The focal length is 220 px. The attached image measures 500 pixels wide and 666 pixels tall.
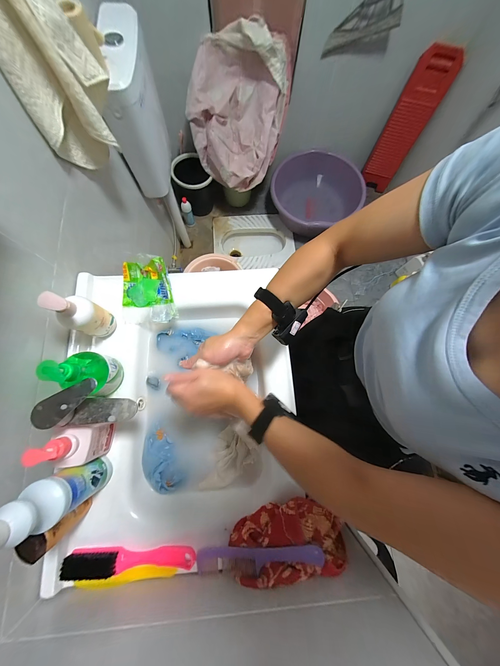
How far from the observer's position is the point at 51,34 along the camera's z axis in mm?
385

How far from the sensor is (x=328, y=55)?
0.95m

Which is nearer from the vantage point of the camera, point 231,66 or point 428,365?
point 428,365

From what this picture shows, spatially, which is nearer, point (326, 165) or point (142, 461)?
point (142, 461)

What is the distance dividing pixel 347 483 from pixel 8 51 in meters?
0.81

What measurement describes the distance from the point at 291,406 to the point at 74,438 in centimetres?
39.3

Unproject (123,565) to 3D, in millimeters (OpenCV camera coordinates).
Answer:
(-222, 410, 386)

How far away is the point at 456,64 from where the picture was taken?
990 millimetres

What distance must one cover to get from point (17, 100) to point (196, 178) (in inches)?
40.92

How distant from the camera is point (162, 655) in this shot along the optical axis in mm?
280

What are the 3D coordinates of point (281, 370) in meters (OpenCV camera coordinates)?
(0.069, 0.083, 0.486)

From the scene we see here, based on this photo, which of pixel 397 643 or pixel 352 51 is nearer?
pixel 397 643

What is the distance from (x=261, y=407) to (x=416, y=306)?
0.22 metres

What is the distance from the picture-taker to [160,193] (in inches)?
36.63

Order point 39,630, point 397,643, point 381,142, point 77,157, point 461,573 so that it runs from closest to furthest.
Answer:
point 461,573
point 397,643
point 39,630
point 77,157
point 381,142

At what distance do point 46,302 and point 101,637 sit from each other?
48.6 centimetres

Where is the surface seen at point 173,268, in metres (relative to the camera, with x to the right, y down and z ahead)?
(-0.393, -0.329, 1.125)

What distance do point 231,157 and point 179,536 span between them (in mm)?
1551

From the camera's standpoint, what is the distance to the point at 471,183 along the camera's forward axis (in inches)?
7.15

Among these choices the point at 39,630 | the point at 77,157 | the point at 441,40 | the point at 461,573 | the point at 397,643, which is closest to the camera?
the point at 461,573

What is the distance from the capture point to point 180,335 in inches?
21.93

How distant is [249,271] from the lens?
54.3 cm

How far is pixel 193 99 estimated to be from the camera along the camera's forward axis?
40.48 inches
